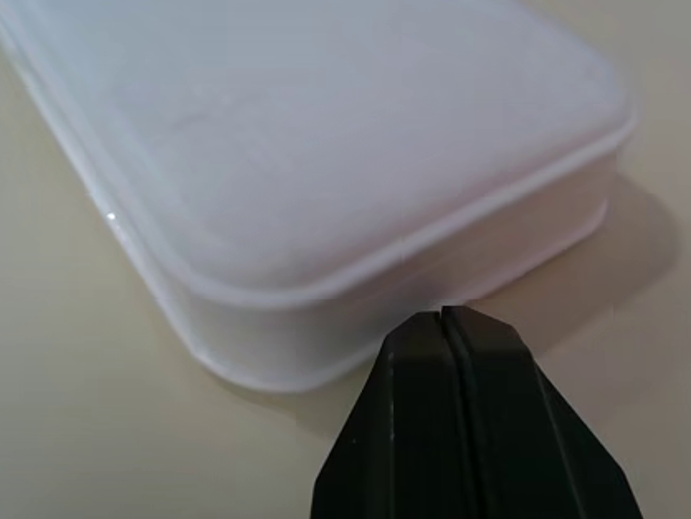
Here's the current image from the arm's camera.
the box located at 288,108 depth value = 0.10 meters.
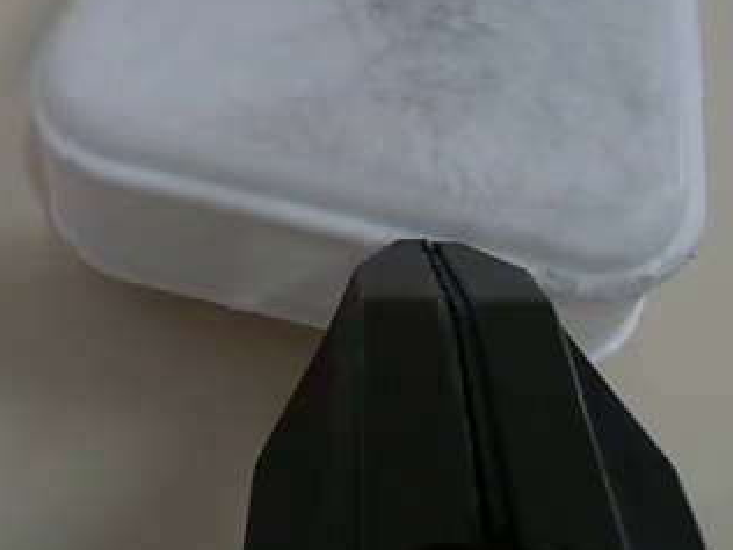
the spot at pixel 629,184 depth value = 0.10 meters.
